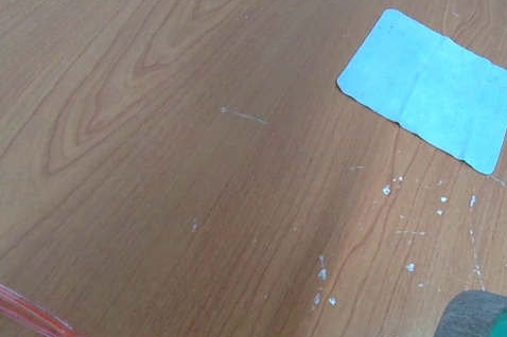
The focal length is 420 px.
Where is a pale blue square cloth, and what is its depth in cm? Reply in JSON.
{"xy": [409, 72], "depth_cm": 34.9}
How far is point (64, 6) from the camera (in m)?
0.296
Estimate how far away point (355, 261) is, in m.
0.254
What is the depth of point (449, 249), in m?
0.274
